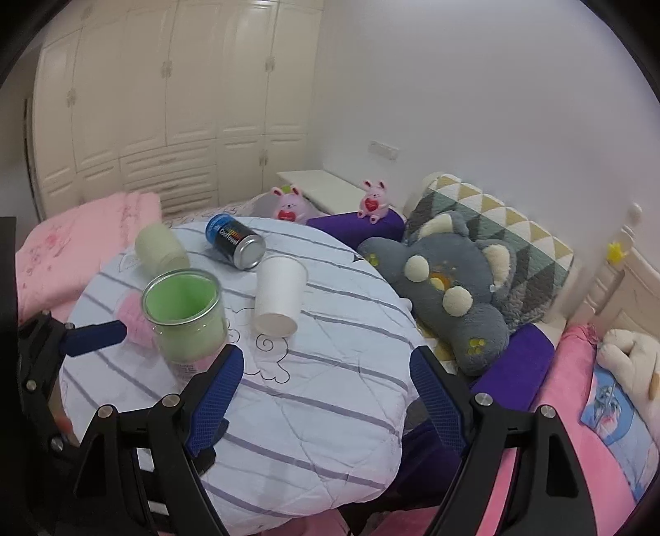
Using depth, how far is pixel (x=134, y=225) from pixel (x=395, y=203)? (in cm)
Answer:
About 133.3 cm.
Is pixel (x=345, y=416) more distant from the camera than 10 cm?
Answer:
Yes.
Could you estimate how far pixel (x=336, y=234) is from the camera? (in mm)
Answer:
About 858 mm.
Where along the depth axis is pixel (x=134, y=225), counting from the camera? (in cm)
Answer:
About 89.5 cm.
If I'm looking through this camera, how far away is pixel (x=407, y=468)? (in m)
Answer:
About 0.367 m.
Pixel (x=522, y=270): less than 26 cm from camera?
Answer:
No.
